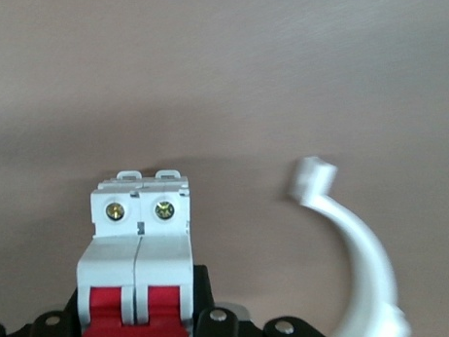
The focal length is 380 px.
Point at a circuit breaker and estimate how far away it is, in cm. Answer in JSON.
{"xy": [139, 250], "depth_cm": 12.5}
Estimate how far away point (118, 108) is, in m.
0.192
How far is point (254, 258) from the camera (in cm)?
20.3
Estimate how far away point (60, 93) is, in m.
0.191
